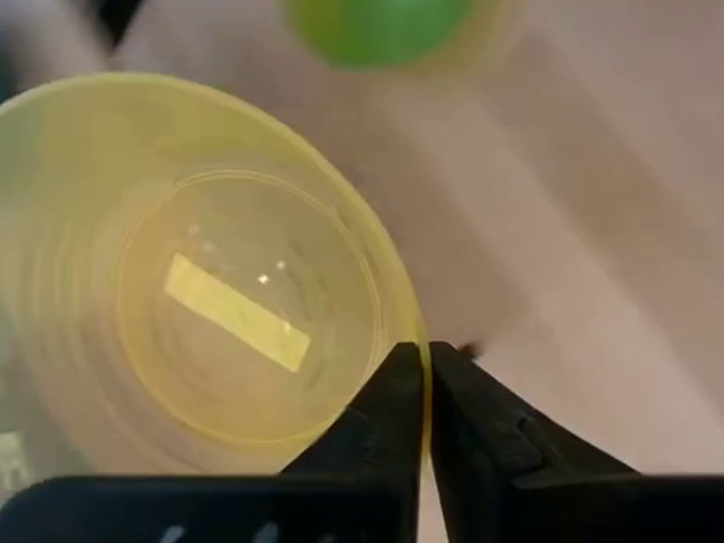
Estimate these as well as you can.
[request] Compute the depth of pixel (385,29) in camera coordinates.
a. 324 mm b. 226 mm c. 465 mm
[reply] a
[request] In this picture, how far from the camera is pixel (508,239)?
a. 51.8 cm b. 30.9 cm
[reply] b
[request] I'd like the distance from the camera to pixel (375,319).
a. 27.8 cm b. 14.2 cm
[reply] b
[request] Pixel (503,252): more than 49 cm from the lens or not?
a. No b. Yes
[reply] a
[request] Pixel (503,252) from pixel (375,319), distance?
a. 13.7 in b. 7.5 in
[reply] b
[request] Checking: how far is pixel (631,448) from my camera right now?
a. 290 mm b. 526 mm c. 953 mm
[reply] a
